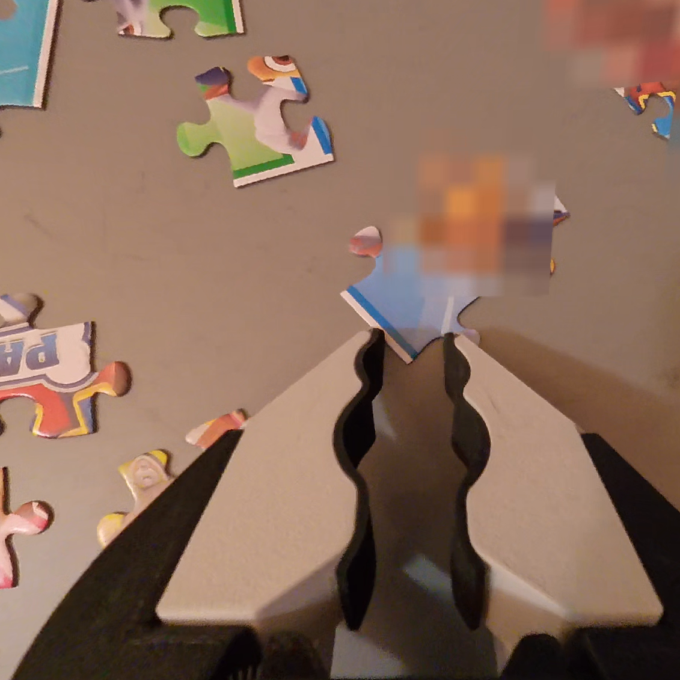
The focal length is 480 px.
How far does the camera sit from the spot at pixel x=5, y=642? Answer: 140 millimeters
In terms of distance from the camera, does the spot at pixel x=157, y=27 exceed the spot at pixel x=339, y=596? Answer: yes
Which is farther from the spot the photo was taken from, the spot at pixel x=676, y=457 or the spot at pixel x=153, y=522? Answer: the spot at pixel x=676, y=457
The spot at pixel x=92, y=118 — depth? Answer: 174 millimeters
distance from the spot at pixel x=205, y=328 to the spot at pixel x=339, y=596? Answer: 106 millimeters
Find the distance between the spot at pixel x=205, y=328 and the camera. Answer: 158 millimeters
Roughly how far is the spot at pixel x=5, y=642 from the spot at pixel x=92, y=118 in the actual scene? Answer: 154 millimeters
